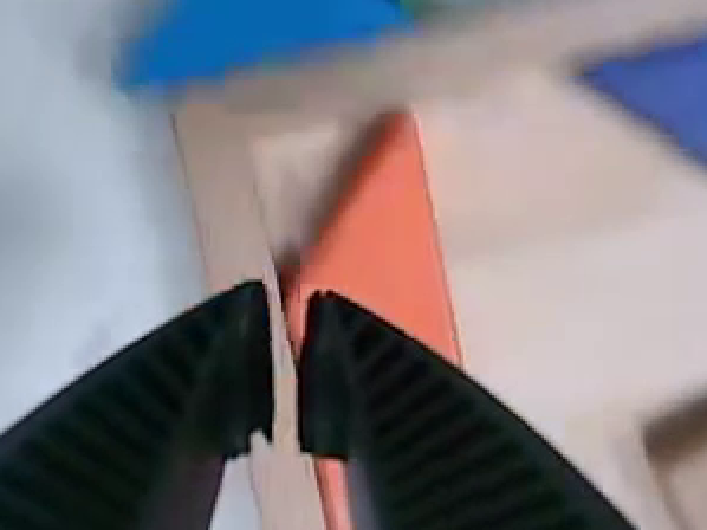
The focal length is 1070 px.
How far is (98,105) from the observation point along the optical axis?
168 millimetres

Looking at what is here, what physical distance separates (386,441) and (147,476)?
0.86 inches

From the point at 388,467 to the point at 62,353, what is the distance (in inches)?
3.61

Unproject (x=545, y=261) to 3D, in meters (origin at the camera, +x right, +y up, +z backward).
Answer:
(0.032, 0.001, -0.183)

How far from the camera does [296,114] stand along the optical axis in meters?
0.167

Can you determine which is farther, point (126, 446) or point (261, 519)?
point (261, 519)

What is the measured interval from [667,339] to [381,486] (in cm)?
10.6

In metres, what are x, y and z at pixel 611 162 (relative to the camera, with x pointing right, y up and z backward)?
(0.043, 0.017, -0.182)

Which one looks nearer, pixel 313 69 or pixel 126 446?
pixel 126 446

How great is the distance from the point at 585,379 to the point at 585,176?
3.4 centimetres

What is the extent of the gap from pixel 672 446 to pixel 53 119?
11.6 cm

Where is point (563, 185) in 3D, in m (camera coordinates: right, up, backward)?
(0.035, 0.013, -0.181)

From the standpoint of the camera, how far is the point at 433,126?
0.578 ft

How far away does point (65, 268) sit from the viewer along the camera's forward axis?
6.78 inches

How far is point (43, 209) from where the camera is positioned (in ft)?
0.557

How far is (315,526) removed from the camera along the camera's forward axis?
0.184 meters

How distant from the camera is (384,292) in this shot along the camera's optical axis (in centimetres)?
17.3

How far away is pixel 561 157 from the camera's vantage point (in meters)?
0.181

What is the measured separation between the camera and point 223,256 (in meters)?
0.167

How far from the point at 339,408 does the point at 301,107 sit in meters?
0.065

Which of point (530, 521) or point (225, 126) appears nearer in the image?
point (530, 521)
